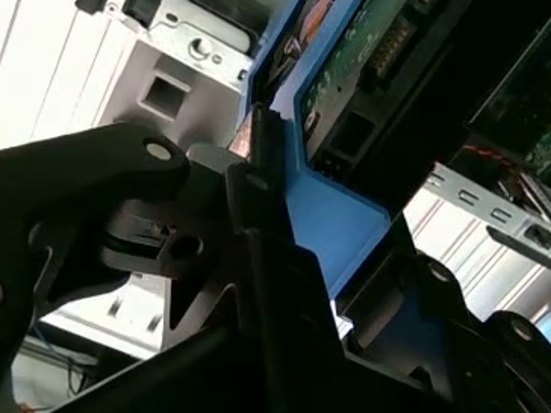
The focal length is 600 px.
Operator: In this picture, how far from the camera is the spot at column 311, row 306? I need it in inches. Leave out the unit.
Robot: 3.4
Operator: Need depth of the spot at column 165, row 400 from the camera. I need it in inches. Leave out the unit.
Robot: 2.8
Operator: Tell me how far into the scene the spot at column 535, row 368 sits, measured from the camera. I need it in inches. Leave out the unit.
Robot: 4.3
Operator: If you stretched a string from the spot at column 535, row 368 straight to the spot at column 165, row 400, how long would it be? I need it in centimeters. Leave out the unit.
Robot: 7.3
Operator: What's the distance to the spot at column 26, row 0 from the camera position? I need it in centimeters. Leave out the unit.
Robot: 42.1
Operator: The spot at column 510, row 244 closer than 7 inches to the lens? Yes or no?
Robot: No
